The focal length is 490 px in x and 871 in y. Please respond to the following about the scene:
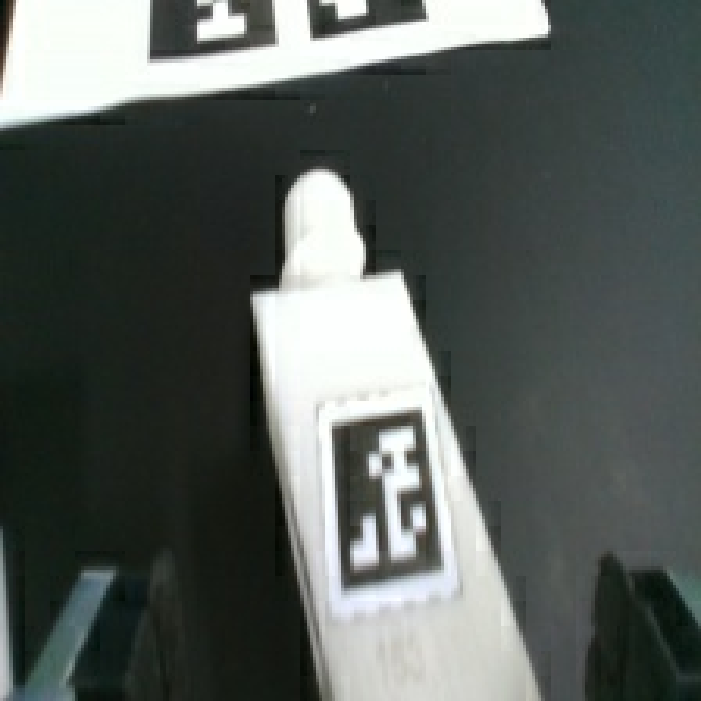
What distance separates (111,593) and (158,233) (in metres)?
0.104

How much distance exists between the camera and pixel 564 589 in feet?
0.432

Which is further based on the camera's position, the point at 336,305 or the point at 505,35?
the point at 505,35

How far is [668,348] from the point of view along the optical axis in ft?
0.519

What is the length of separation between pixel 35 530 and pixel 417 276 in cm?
11.7

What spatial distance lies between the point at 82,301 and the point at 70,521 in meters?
0.042

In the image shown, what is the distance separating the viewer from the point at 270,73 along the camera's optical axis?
192mm

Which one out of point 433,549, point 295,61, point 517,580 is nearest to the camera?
point 433,549

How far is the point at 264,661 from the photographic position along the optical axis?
0.123m

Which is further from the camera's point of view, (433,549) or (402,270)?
(402,270)

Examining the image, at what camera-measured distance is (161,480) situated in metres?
0.137

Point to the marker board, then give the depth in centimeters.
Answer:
(283, 48), 19.6 centimeters

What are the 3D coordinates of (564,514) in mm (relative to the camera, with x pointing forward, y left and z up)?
(139, -58, -27)

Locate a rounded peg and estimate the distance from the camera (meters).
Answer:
[320, 214], 0.138 meters

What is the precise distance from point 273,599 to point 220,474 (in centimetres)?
2.6

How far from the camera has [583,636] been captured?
12.8 centimetres

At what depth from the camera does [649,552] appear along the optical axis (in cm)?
13.6

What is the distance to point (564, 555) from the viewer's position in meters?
0.135

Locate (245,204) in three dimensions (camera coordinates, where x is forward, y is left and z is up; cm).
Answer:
(17.0, 3.8, 2.7)
